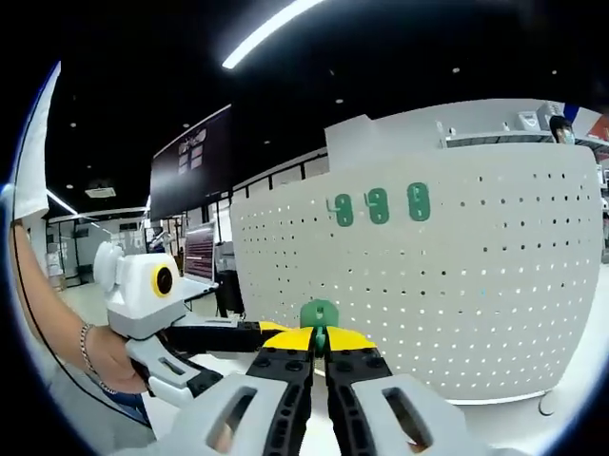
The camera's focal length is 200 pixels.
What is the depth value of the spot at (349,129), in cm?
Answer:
It's roughly 272.5 cm from the lens.
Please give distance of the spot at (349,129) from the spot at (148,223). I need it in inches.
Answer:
Around 213.4 in, point to point.
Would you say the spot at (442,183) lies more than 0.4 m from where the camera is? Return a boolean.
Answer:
False
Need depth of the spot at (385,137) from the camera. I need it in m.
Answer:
Maybe 2.513 m.
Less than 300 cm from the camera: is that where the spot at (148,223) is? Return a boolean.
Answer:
False
